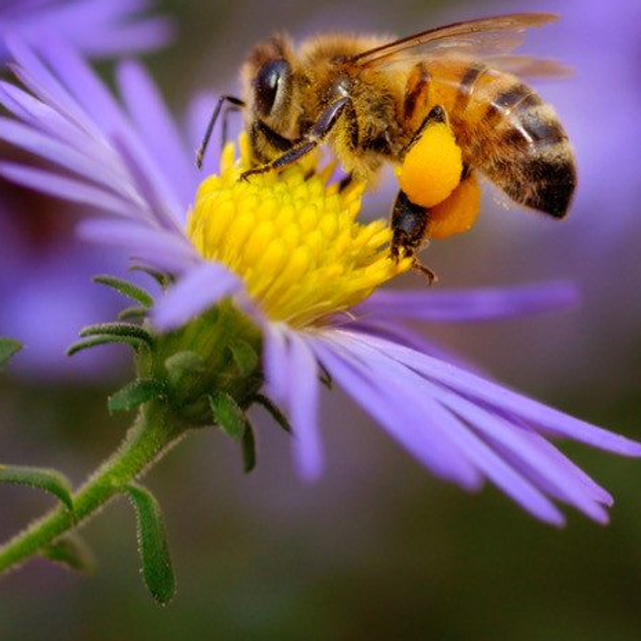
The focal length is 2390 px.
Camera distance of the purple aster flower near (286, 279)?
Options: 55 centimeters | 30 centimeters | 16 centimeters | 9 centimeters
9 centimeters
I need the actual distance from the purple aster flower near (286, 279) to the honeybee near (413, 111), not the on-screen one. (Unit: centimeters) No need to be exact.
2 centimeters
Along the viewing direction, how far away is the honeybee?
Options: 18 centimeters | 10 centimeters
10 centimeters
